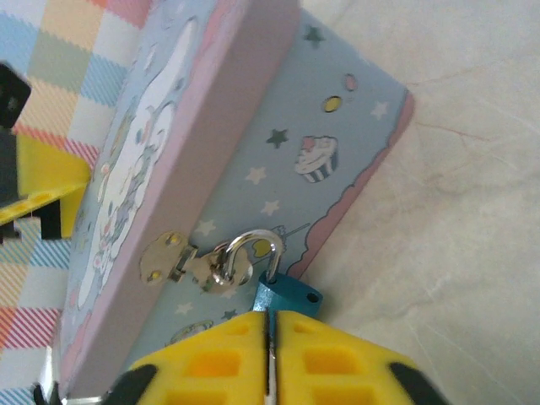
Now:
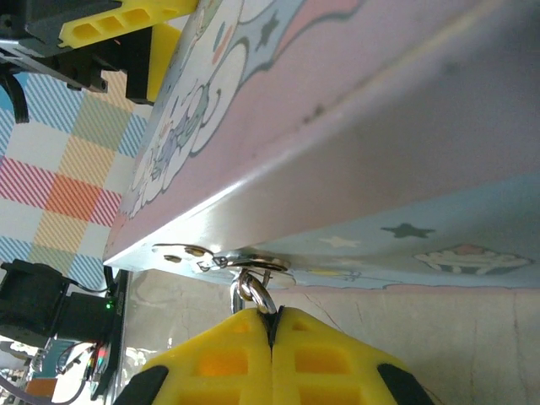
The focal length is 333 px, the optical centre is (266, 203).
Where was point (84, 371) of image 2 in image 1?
out of view
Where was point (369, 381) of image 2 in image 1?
on the gripper
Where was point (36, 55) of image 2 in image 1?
out of view
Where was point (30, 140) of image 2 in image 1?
out of view
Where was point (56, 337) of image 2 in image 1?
out of view
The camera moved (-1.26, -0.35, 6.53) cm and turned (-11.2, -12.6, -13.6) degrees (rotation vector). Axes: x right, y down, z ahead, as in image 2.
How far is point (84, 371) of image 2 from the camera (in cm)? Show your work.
Same point in image 1: out of view, so can't triangulate
Estimated depth ≈ 44.5 cm
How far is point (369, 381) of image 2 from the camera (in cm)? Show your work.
Same point in image 1: it moves with the camera, so can't triangulate
Estimated depth ≈ 5.8 cm
